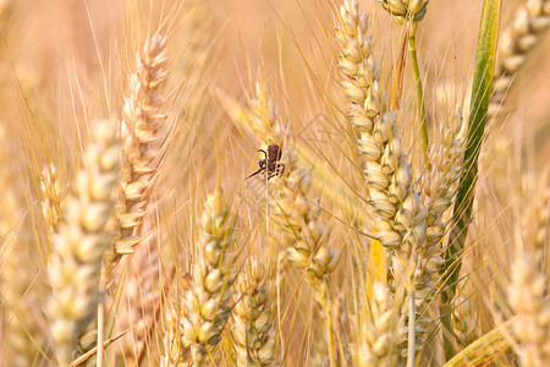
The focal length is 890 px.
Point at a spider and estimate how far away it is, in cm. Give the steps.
Pixel: (270, 163)
Endpoints: (247, 179), (279, 147)
Apparent span = √((279 - 247)² + (179 - 147)²) = 45 px
Real span ≈ 1.7 cm
Distance = focal length × real span / apparent span = 890 × 1.7 / 45 = 33.6 cm
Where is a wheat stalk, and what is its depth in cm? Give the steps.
Pixel: (141, 142)
Endpoints: (126, 252), (155, 34)
Apparent span = √((155 - 126)² + (252 - 34)²) = 220 px
Real span ≈ 7.3 cm
Distance = focal length × real span / apparent span = 890 × 7.3 / 220 = 29.5 cm
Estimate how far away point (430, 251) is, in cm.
28.4
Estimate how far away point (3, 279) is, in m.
0.340
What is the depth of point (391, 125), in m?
0.287
